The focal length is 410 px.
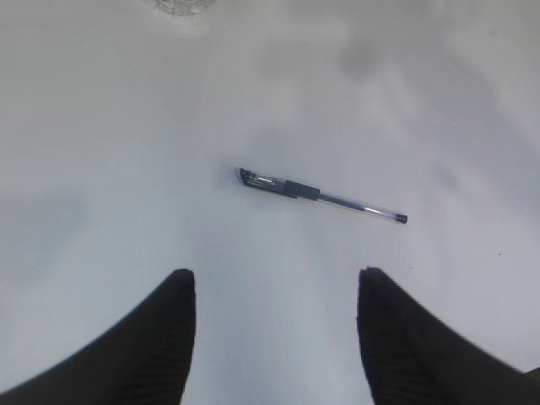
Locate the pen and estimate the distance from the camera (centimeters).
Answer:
(321,194), 34.8 centimeters

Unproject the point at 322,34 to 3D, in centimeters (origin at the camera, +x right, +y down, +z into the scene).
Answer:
(4.8, -14.3, 38.5)

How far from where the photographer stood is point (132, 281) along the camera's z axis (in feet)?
0.984

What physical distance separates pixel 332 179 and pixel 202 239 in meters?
0.121

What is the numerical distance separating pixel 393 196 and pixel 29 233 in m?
0.287

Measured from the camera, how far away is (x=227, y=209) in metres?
0.327

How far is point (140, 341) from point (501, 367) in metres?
0.065

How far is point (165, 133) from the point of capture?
1.080 feet

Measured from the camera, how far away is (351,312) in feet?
1.095

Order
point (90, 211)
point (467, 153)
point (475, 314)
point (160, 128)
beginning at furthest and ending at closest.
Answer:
point (467, 153)
point (475, 314)
point (160, 128)
point (90, 211)

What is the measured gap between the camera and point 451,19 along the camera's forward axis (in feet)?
1.397

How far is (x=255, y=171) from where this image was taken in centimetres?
33.9

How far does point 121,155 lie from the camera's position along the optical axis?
0.317m

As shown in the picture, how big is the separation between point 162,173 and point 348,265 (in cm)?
16.7

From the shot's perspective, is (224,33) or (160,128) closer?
(160,128)

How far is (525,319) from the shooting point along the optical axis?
1.220 feet

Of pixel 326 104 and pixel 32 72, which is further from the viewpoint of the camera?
pixel 326 104

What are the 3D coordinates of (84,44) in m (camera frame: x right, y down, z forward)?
(-0.146, -0.114, 0.330)
